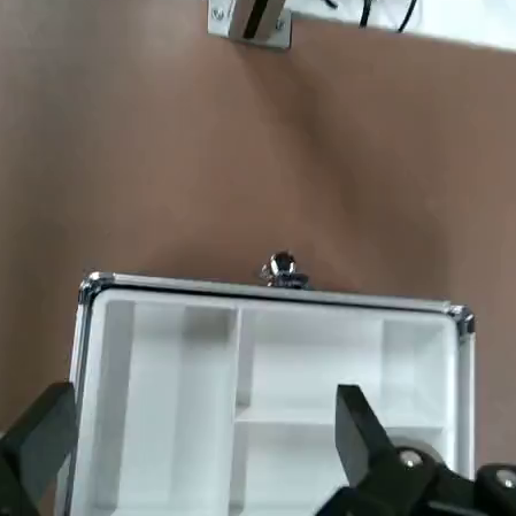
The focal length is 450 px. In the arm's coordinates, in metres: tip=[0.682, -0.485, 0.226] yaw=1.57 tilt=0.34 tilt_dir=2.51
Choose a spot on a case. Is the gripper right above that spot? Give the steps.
Case: at (205, 380)
Spot straight below the gripper: (179, 353)
Gap right in the picture ≈ 0.017 m
Gap up in the picture ≈ -0.018 m
Picture right, in the arm's axes = (cos(yaw), sin(yaw)) = (cos(1.57), sin(1.57)) = (0.001, 1.000)
Picture up, in the arm's axes = (-sin(yaw), cos(yaw)) = (-1.000, 0.001)
Move = gap right · picture right + gap up · picture up = 0.017 · (0.001, 1.000) + (-0.018) · (-1.000, 0.001) = (0.018, 0.017) m
New position = tip + move = (0.682, -0.485) + (0.018, 0.017) = (0.700, -0.468) m
Distance to move = √(0.018² + 0.017²) = 0.025 m
Lined up (within 0.02 m)? 0.025 ≥ 0.02, so no
